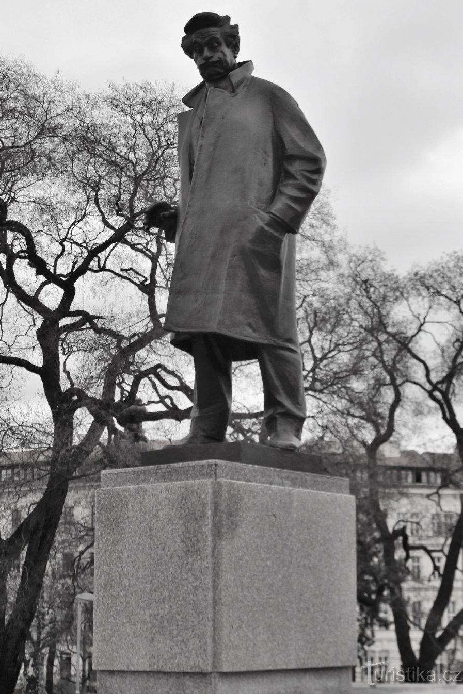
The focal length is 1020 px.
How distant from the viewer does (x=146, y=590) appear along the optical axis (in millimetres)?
5330

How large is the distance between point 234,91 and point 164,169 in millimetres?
14437

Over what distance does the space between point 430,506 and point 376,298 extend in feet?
23.4

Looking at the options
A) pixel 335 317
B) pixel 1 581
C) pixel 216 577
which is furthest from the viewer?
pixel 335 317

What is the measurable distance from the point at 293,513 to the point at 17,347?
604 inches

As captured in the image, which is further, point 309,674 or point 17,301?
point 17,301

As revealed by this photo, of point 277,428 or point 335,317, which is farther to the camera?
point 335,317

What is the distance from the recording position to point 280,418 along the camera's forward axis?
5988 millimetres

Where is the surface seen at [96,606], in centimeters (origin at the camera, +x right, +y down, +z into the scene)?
(-73, 140, 550)

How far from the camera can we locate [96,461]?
18850 mm

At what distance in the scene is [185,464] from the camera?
5402 mm

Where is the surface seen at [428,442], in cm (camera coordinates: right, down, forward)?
(483, 235, 2509)

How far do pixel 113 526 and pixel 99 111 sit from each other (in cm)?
1607

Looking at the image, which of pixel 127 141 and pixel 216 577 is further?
pixel 127 141

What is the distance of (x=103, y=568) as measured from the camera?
5.57 meters

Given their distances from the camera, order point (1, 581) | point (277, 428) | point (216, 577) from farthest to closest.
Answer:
point (1, 581), point (277, 428), point (216, 577)

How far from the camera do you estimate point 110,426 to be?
1875 cm

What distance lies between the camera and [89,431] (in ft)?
61.0

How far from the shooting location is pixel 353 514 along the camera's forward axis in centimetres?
621

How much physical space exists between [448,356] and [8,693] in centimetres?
1328

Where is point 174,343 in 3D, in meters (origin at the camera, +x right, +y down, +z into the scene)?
(-0.34, -0.02, 6.05)

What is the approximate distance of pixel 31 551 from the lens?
19.0 metres

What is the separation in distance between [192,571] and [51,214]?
52.6 ft
